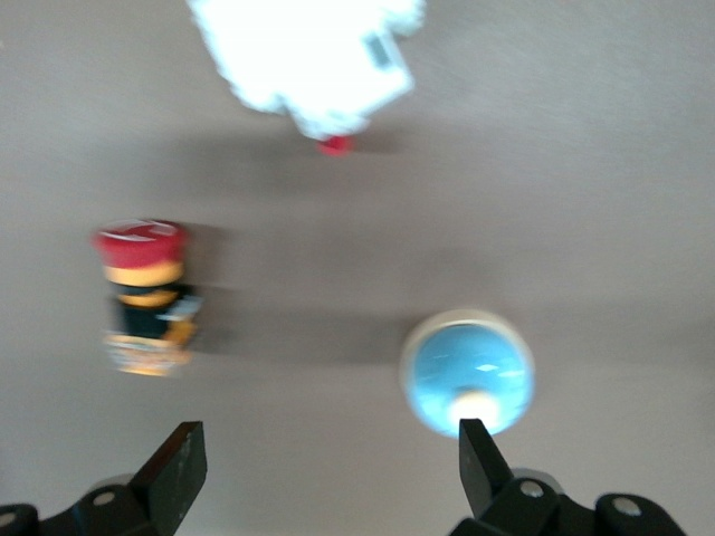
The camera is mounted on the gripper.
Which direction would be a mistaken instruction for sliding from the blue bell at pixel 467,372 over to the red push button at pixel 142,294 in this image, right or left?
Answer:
right
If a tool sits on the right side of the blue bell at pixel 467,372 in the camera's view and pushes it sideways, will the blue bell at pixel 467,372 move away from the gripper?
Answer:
no
